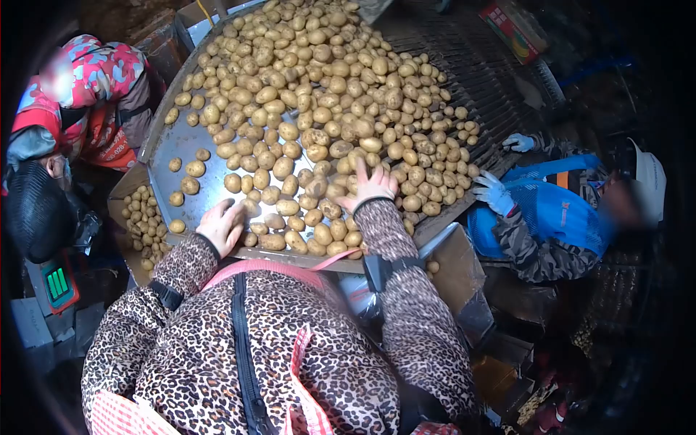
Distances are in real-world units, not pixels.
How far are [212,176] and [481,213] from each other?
0.873 m

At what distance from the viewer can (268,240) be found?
0.485 meters

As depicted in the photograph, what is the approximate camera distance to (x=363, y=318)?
511 mm

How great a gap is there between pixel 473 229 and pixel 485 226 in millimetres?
58

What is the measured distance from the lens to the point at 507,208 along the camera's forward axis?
19.85 inches

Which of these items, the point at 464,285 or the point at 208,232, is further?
the point at 464,285

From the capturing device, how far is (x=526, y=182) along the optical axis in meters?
0.526

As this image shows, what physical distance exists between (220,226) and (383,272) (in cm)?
31.7

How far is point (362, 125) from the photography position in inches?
18.55

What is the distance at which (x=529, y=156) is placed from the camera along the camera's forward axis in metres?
0.633

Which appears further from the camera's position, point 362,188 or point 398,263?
point 362,188

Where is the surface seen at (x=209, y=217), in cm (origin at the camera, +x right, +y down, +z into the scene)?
(-26.9, -0.6, 39.5)

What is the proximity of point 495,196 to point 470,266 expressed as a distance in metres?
0.227

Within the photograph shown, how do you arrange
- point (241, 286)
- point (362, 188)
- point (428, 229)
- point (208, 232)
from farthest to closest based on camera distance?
point (428, 229)
point (362, 188)
point (208, 232)
point (241, 286)

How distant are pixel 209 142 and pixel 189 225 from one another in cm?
22.4

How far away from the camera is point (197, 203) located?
0.477m

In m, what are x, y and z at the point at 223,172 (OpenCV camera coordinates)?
(-0.303, -0.123, 0.504)

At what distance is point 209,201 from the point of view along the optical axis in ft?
1.601

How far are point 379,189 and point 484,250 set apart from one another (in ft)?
1.838

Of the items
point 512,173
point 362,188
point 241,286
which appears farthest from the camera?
point 512,173

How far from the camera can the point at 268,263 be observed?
424 millimetres

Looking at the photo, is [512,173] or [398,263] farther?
[512,173]

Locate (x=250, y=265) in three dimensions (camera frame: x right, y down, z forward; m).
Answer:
(-0.176, 0.086, 0.397)
